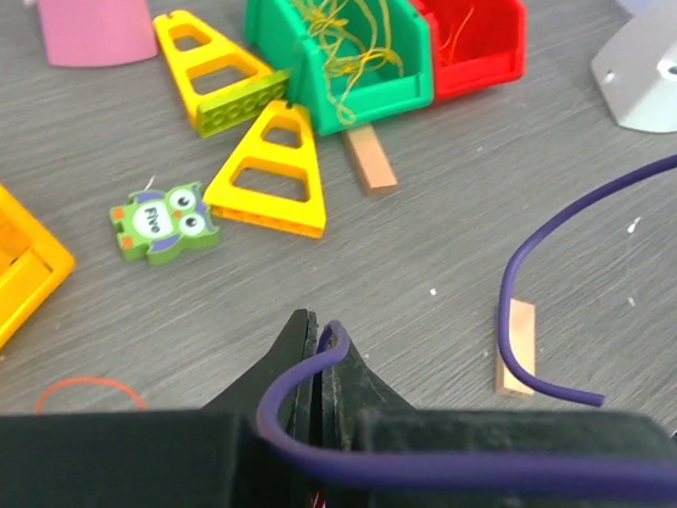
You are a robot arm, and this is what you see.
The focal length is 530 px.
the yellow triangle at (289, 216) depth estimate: 0.409 m
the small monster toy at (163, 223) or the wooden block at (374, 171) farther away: the wooden block
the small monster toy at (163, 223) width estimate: 0.066 m
